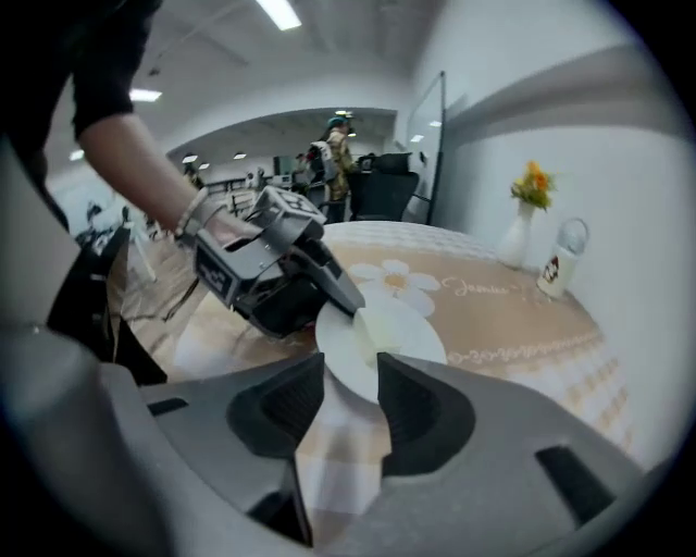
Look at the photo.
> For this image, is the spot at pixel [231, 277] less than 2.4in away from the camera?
No
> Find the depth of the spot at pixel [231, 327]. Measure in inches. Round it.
7in
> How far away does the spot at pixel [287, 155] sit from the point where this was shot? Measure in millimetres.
3814mm
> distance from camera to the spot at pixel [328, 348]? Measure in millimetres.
141mm
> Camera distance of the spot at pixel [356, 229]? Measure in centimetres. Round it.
57cm
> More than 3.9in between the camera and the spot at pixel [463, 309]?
Yes
